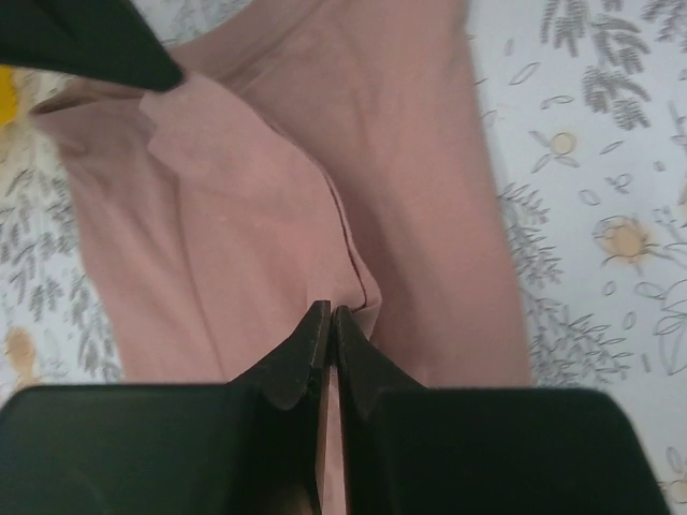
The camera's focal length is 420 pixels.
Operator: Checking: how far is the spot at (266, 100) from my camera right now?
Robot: 21.9 centimetres
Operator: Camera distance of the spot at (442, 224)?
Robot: 19.0 centimetres
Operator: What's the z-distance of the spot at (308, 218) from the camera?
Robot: 19.8 centimetres
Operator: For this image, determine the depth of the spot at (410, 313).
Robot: 19.5 centimetres
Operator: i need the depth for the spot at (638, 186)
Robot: 17.2 centimetres
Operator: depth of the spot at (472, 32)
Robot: 18.8 centimetres
